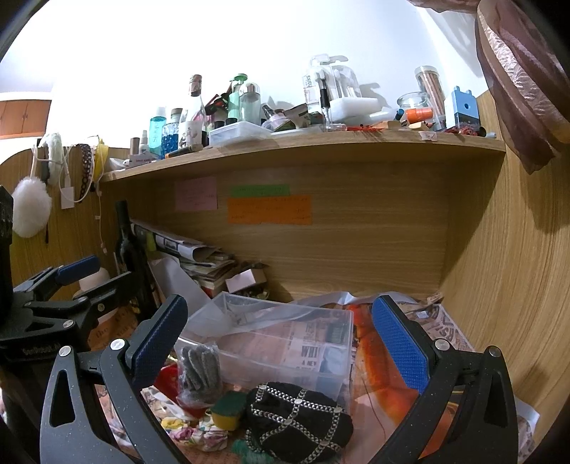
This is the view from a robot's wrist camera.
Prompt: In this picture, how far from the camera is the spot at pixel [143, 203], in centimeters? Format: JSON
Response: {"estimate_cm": 54.4}

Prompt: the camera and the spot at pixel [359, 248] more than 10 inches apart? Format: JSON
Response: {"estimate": true}

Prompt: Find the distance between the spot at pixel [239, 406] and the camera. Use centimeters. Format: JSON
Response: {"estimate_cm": 19.4}

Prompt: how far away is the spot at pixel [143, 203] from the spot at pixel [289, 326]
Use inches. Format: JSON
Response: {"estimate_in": 20.3}

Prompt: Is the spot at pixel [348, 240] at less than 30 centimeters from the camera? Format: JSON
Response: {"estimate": false}

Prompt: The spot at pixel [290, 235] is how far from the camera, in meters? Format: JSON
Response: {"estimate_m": 0.497}

